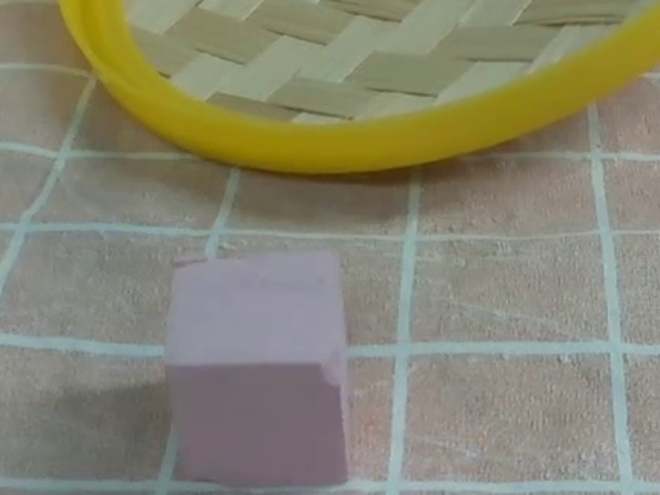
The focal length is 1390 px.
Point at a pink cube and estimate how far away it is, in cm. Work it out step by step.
Pixel: (257, 335)
Endpoints: (257, 255), (257, 486)
Apparent size = 486 - 255 = 231 px
True size: about 4.7 cm
Distance from the camera = focal length * true size / apparent size = 1390 * 4.7 / 231 = 28.3 cm
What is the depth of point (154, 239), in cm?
34.5
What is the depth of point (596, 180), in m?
0.36
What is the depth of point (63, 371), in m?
0.31
